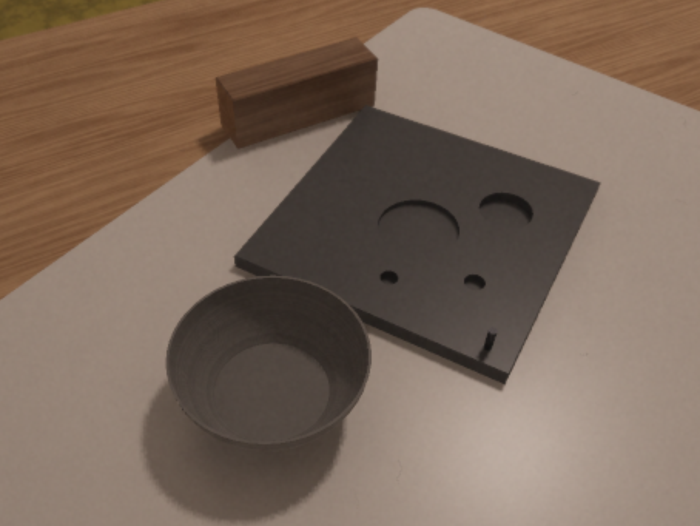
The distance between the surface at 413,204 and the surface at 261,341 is 13 cm.
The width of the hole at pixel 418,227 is 5 cm.
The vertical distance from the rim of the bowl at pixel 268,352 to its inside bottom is 3 cm.
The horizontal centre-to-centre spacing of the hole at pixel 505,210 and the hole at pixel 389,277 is 9 cm.
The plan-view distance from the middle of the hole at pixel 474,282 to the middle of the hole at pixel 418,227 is 5 cm.
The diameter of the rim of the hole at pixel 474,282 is 1 cm.
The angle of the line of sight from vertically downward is 43 degrees.
